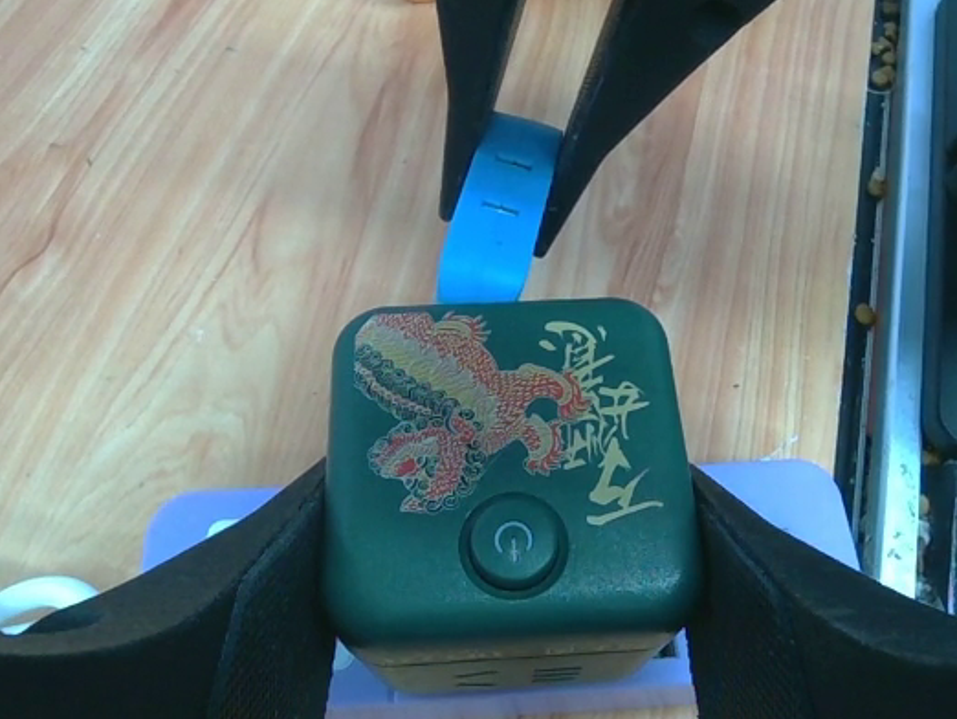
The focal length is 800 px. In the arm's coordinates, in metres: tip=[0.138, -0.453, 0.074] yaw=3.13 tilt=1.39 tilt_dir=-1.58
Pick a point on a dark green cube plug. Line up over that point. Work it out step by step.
Dark green cube plug: pixel (512, 573)
Going straight down, the gripper lands at: (519, 473)
Offset right in the picture ≈ 0.000 m
Offset up in the picture ≈ -0.027 m
Picture right, in the arm's axes = (cos(yaw), sin(yaw)) = (cos(3.13), sin(3.13)) = (-1.000, 0.012)
Picture up, in the arm's axes = (-sin(yaw), cos(yaw)) = (-0.012, -1.000)
Move = offset right × picture right + offset up × picture up = 0.000 × (-1.000, 0.012) + (-0.027) × (-0.012, -1.000) = (0.000, 0.027) m
Goal = tip + move = (0.138, -0.453) + (0.000, 0.027) = (0.138, -0.426) m
Length of the move = √(0.000² + 0.027²) = 0.027 m
Lined up already (within 0.02 m)? 0.027 ≥ 0.02, so no
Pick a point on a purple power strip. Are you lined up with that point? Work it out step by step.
Purple power strip: pixel (787, 490)
Going straight down, the gripper lands at: (519, 473)
Offset right in the picture ≈ 0.061 m
Offset up in the picture ≈ 0.010 m, after correcting for the viewing angle (in raw pixels, the point is below the landing spot)
Picture right, in the arm's axes = (cos(yaw), sin(yaw)) = (cos(3.13), sin(3.13)) = (-1.000, 0.012)
Picture up, in the arm's axes = (-sin(yaw), cos(yaw)) = (-0.012, -1.000)
Move = offset right × picture right + offset up × picture up = 0.061 × (-1.000, 0.012) + 0.010 × (-0.012, -1.000) = (-0.061, -0.009) m
Goal = tip + move = (0.138, -0.453) + (-0.061, -0.009) = (0.077, -0.462) m
Length of the move = √((-0.061)² + (-0.009)²) = 0.062 m
Lined up (within 0.02 m)? 0.062 ≥ 0.02, so no
